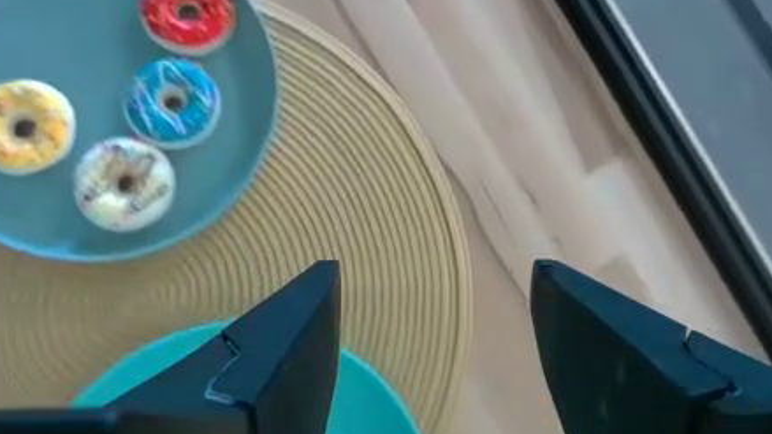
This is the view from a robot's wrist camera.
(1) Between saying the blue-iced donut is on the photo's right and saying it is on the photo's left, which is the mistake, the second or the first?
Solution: the first
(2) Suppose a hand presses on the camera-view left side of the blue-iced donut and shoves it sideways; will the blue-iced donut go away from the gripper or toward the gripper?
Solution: toward the gripper
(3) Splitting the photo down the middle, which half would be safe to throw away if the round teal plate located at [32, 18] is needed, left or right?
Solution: right
